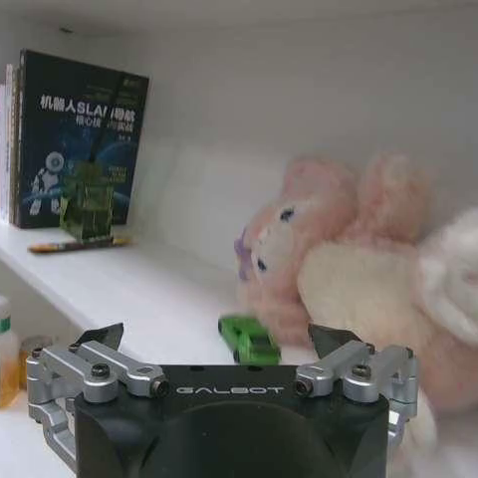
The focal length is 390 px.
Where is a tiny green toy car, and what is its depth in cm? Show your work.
Location: (249, 340)
Edge pixels: (231, 350), (266, 330)
Apparent span = sqrt((266 - 231)**2 + (350 - 330)**2) = 40 px
Real span ~ 3.6 cm
Distance = focal length * real span / apparent span = 390 * 3.6 / 40 = 35.1 cm
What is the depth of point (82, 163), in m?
0.57
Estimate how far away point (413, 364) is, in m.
0.16
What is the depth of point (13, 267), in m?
0.49
